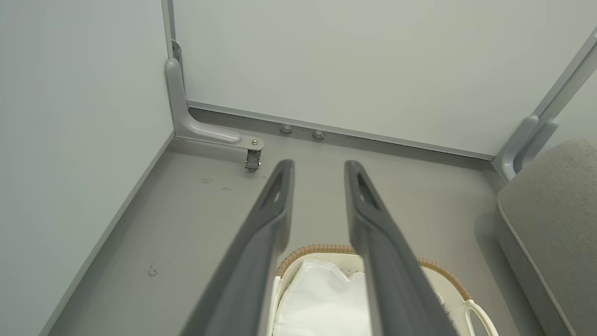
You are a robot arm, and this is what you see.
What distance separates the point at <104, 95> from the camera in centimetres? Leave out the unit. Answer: 39.2
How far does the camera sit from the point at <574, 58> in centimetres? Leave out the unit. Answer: 61.7
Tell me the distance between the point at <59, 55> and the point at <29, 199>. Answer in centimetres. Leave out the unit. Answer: 15.9
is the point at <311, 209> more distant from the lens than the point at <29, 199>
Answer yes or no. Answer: yes
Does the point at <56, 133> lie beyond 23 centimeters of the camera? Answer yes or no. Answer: yes
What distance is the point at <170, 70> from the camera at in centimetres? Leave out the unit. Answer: 55.3
